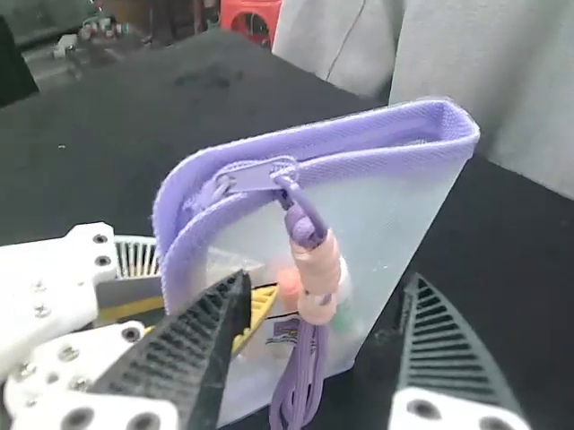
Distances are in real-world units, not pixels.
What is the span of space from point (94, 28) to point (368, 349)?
2.43 m

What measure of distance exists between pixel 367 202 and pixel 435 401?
0.312 feet

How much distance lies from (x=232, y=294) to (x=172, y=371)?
3.0 centimetres

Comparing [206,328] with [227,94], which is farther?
[227,94]

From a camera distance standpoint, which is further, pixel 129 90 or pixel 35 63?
pixel 35 63

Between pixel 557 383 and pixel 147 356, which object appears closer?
pixel 147 356

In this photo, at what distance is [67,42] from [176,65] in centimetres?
191.7

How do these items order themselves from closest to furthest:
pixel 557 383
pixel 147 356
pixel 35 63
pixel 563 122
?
1. pixel 147 356
2. pixel 557 383
3. pixel 563 122
4. pixel 35 63

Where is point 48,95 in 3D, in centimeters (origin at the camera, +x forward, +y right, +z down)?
(53.4, -30.5, -15.0)

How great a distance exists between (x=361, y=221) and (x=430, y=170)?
0.113 ft

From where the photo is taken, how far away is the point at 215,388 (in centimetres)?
9.4

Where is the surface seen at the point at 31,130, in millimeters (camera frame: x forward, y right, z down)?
(488, -300, -95)

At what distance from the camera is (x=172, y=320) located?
0.10 m

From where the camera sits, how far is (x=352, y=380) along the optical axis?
11.41 inches

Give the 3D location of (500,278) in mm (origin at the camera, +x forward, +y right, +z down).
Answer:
(334, 178, 56)

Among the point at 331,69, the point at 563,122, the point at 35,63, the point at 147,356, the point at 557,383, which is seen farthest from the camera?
the point at 35,63

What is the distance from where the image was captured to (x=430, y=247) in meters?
0.35

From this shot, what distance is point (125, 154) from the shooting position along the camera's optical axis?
449mm

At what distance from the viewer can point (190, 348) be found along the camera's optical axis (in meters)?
0.09

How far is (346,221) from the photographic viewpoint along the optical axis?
16.9 centimetres

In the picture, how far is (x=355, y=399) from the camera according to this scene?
281mm

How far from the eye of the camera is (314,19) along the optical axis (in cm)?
57.8

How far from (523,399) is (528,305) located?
75 mm
